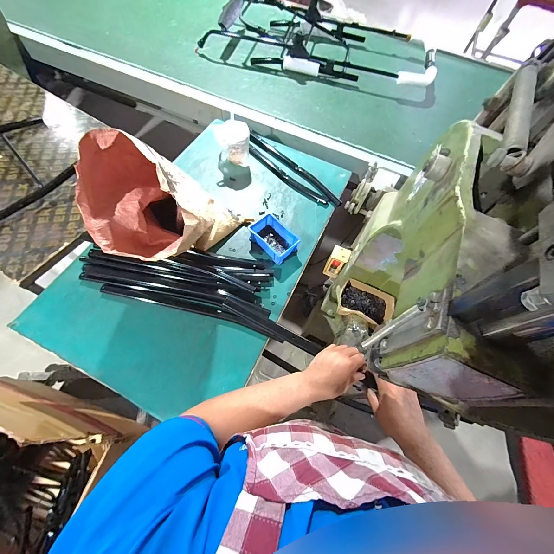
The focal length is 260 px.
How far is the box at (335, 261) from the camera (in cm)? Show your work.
Edge pixels: (344, 247), (328, 277)
True size ~ 10.3 cm
Size in the image = sqrt((344 - 328)**2 + (277 - 247)**2) = 34 px
Distance = focal length * true size / size in the image = 260 * 10.3 / 34 = 78.8 cm
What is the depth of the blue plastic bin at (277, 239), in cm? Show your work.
Edge pixels: (256, 221), (292, 256)
True size ~ 15.6 cm
Size in the image = sqrt((292 - 256)**2 + (256 - 221)**2) = 50 px
Distance = focal length * true size / size in the image = 260 * 15.6 / 50 = 81.1 cm
